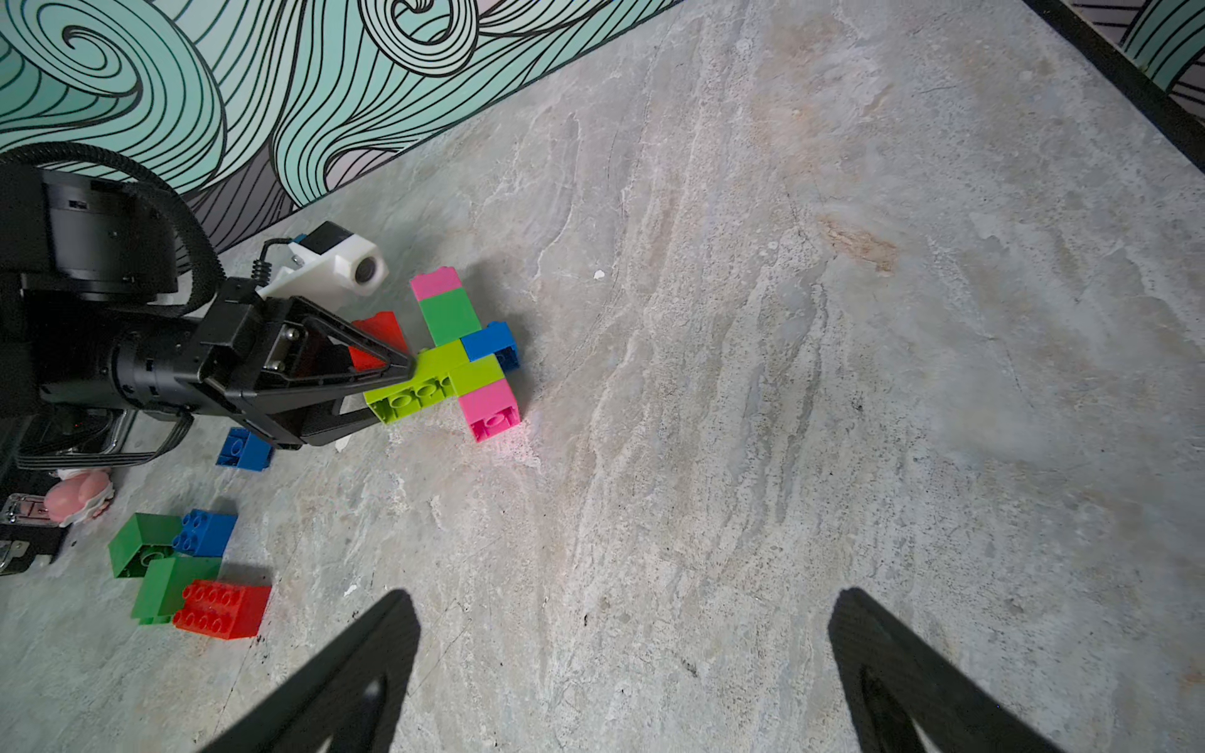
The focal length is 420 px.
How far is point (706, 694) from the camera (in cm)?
20.6
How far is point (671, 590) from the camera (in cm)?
22.8
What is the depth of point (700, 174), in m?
0.327
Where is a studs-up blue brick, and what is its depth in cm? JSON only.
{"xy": [207, 529], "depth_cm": 34.0}
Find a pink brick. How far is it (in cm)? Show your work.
Location: (491, 409)
Edge pixels: (466, 420), (515, 400)
Size in the image = √((515 - 466)² + (420 - 400)²) = 53 px
True size ≈ 3.2 cm
Distance from the camera = focal length × true size / size in the image = 420 × 3.2 / 53 = 25.4 cm
